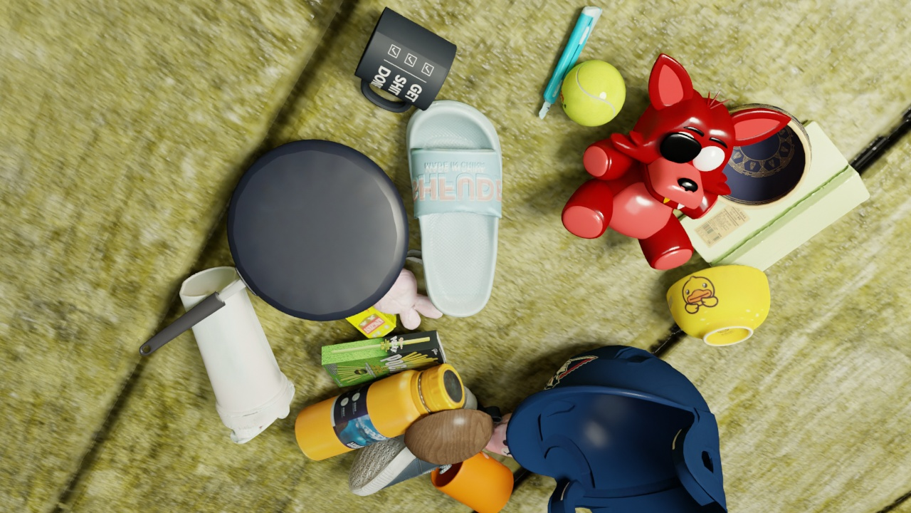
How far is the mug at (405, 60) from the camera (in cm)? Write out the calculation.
Edge pixels: (422, 26), (381, 108)
Physical size: about 9.1 cm
Size in pixels = sqrt((422 - 381)^2 + (108 - 26)^2) = 92 px
Focal length: about 650 px
Distance = focal length * physical size / size in pixels = 650 * 9.1 / 92 = 64.3 cm
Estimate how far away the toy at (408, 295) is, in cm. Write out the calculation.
Edge pixels: (396, 280), (441, 316)
Physical size: about 7.2 cm
Size in pixels = sqrt((441 - 396)^2 + (316 - 280)^2) = 58 px
Distance = focal length * physical size / size in pixels = 650 * 7.2 / 58 = 80.7 cm
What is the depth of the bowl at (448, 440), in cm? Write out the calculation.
Edge pixels: (404, 442), (493, 431)
Physical size: about 11.3 cm
Size in pixels = sqrt((493 - 404)^2 + (442 - 431)^2) = 90 px
Distance = focal length * physical size / size in pixels = 650 * 11.3 / 90 = 81.6 cm
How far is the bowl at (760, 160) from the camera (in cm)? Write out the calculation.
Edge pixels: (764, 104), (764, 204)
Physical size: about 10.7 cm
Size in pixels = 204 - 104 = 100 px
Distance = focal length * physical size / size in pixels = 650 * 10.7 / 100 = 69.5 cm
